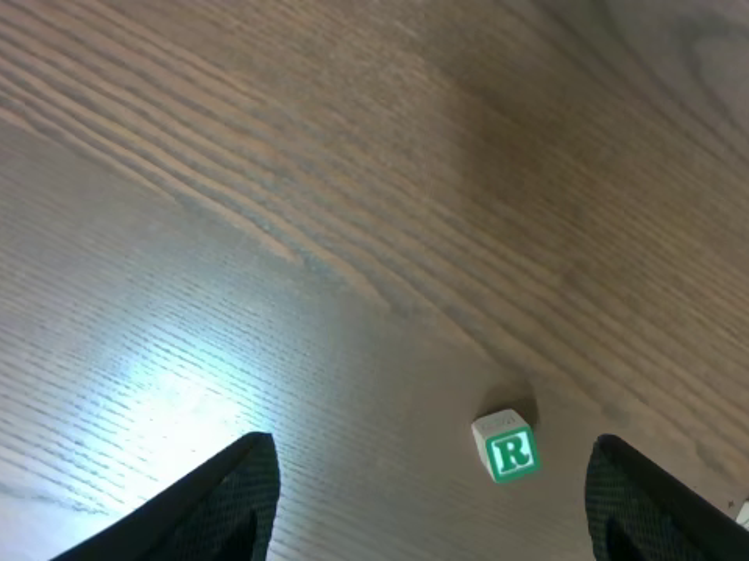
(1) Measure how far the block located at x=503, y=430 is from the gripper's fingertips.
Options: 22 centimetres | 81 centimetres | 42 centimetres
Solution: 22 centimetres
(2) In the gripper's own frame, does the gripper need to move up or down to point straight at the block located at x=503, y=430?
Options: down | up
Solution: down
